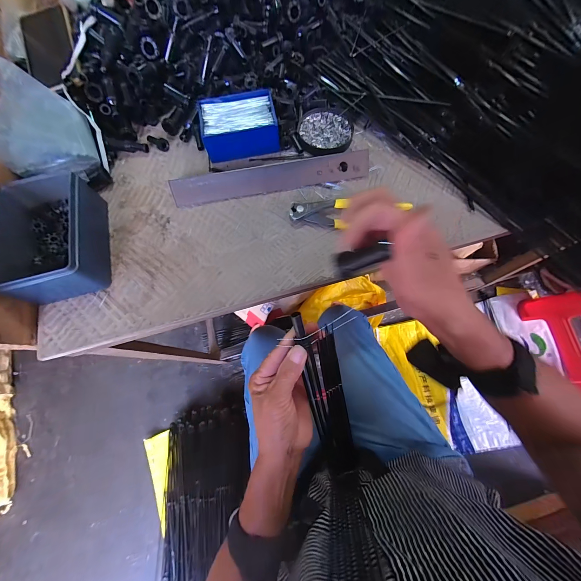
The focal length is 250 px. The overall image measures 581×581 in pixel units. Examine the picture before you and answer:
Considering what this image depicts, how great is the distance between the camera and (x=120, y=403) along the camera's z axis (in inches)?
40.88

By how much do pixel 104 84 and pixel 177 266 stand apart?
31.7cm

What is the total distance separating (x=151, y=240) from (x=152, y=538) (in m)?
1.090

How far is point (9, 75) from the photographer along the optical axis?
0.991 ft

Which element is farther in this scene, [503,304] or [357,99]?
[503,304]

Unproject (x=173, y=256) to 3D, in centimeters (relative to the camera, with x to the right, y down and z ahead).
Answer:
(-16.2, -4.7, 35.2)

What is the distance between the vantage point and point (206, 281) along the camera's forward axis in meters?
0.339

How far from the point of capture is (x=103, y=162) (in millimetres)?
392

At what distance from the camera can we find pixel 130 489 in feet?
3.111

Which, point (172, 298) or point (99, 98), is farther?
point (99, 98)

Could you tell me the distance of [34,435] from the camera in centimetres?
100.3

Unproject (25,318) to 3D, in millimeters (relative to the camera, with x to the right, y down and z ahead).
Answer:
(-335, 35, 321)

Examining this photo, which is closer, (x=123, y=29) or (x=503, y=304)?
(x=123, y=29)

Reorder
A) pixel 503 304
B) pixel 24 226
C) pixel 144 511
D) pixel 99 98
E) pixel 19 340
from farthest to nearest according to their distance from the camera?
pixel 503 304
pixel 144 511
pixel 99 98
pixel 24 226
pixel 19 340

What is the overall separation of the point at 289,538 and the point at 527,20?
669 millimetres

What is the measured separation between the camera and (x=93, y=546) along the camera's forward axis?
872 millimetres

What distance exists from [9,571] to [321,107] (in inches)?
65.03

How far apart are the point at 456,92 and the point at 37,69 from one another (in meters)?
0.684

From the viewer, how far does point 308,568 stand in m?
0.211

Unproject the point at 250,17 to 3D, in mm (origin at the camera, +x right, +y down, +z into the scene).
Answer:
(-66, -448, 417)

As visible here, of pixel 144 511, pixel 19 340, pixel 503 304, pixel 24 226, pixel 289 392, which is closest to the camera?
pixel 289 392

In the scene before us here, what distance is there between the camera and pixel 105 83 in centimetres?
39.2

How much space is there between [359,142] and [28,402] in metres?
1.516
